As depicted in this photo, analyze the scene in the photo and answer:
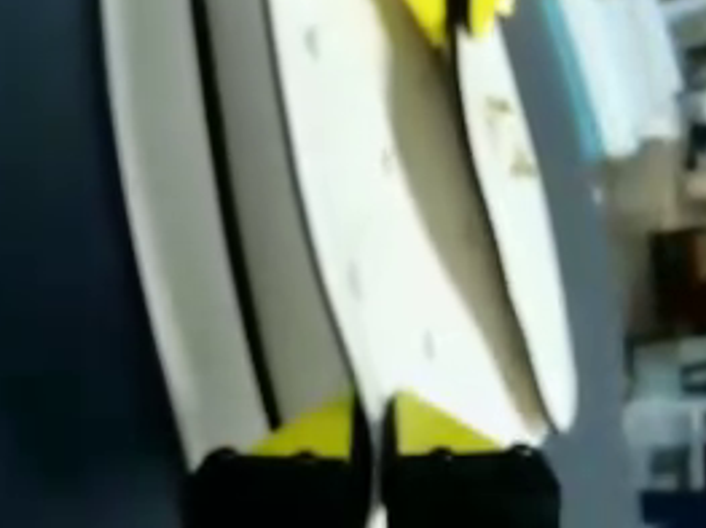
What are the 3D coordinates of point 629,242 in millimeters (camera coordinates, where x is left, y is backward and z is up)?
(-2090, -3981, 112)

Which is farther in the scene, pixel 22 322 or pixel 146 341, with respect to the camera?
pixel 146 341

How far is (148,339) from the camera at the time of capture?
12.9 centimetres

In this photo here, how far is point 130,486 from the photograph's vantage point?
119mm

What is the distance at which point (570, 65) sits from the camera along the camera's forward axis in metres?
1.537

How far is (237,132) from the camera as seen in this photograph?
145 millimetres

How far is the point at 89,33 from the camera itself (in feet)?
0.393

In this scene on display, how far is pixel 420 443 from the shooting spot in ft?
0.307

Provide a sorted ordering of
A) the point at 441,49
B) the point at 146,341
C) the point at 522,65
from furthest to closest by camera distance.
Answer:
the point at 522,65 → the point at 441,49 → the point at 146,341

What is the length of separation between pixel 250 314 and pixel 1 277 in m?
0.065

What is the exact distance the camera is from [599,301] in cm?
44.2

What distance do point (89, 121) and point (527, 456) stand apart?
0.114m

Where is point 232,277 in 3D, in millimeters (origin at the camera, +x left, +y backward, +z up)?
(31, -145, -4)

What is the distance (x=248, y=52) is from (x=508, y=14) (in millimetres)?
278

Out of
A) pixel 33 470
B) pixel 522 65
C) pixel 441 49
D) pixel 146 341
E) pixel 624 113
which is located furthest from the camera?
pixel 624 113

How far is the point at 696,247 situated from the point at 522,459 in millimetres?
4639

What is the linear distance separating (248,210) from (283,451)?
7.4 cm

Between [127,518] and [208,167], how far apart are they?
0.295ft

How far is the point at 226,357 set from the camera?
0.463 ft

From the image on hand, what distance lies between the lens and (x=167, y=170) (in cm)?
13.4

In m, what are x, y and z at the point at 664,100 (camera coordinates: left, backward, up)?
(-0.919, -1.451, 0.456)

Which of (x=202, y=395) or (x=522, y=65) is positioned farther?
(x=522, y=65)
